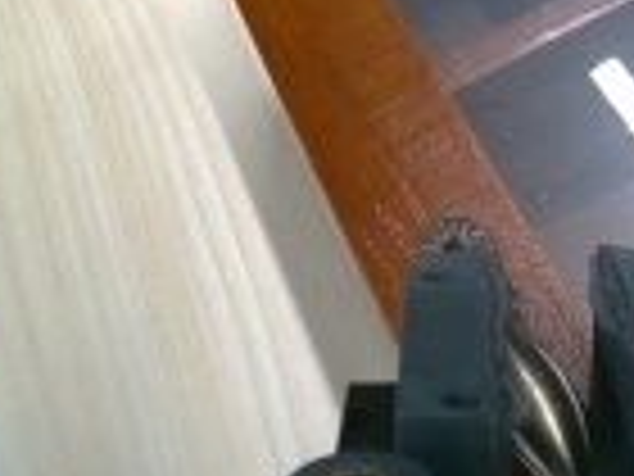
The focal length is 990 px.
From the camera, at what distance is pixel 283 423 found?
193 millimetres

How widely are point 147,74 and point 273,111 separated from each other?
0.04 m

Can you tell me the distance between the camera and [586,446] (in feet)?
0.32

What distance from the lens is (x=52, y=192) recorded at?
0.799ft

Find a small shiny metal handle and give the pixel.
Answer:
(545, 419)

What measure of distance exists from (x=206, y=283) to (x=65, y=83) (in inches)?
3.03

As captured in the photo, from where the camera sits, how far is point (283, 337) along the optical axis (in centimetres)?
20.3

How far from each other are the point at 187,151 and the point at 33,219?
3.9 cm

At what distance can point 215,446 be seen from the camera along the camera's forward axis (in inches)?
7.71

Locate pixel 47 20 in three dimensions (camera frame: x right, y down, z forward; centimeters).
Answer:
(-7.0, -5.7, 27.6)

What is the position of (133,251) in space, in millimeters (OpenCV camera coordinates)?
(-40, 3, 227)

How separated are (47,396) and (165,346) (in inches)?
1.06

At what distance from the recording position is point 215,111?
0.788ft

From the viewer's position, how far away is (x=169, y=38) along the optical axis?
258 millimetres

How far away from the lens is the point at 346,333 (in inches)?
7.81
